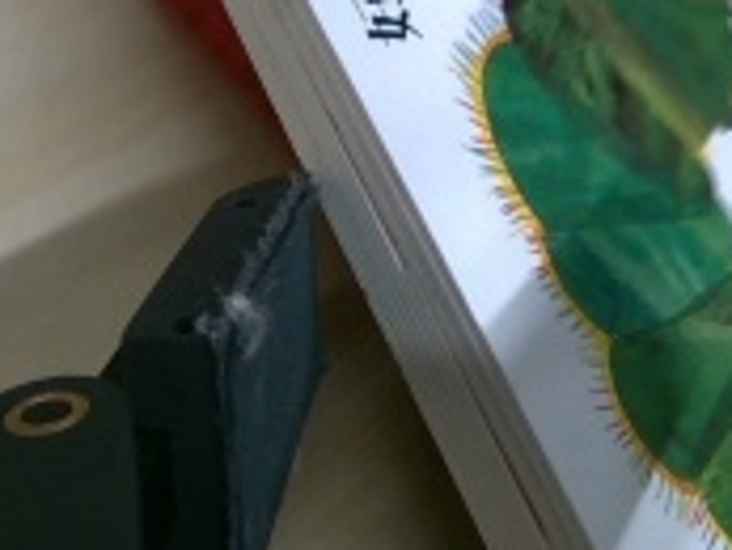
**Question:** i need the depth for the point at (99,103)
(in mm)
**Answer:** 125

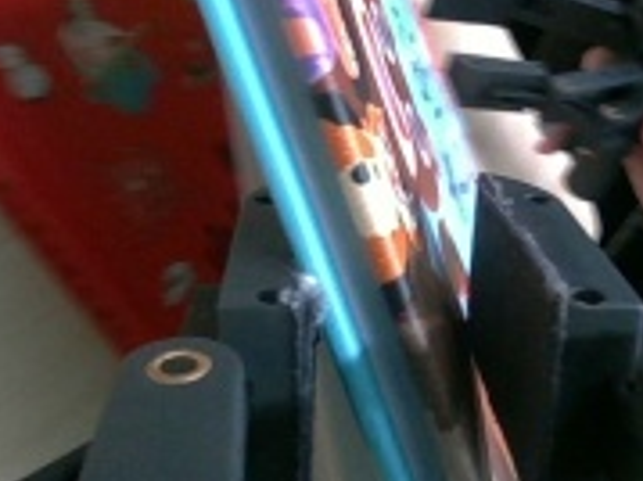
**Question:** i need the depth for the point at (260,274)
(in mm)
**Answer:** 82

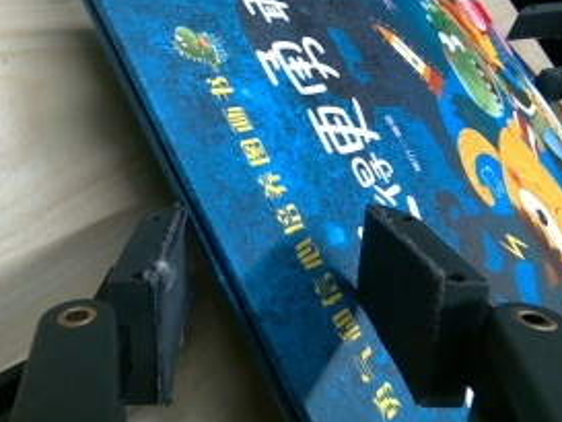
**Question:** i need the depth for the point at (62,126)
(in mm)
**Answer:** 122

